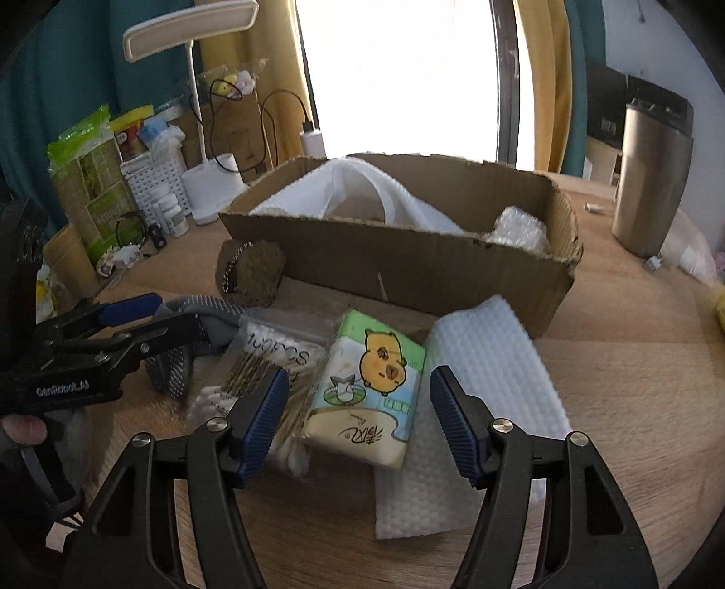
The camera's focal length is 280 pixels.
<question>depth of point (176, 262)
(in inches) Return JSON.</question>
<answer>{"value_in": 11.5}</answer>
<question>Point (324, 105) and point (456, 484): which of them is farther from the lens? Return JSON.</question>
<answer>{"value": "point (324, 105)"}</answer>
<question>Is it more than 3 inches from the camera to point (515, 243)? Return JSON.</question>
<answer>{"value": true}</answer>
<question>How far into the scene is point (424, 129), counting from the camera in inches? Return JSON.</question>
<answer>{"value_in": 40.9}</answer>
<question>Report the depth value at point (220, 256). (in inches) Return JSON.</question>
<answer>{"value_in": 8.3}</answer>
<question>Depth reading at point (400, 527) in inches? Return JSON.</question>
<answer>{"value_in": 3.4}</answer>
